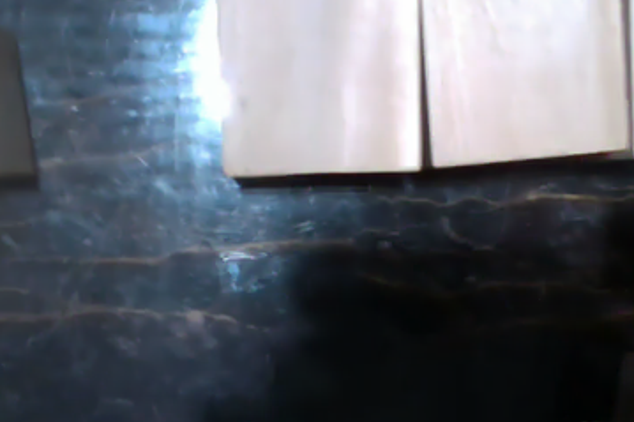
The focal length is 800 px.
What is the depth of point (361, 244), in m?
0.295
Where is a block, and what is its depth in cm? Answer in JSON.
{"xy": [318, 13], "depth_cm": 22.8}
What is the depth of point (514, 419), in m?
0.305
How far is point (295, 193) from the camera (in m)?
0.292
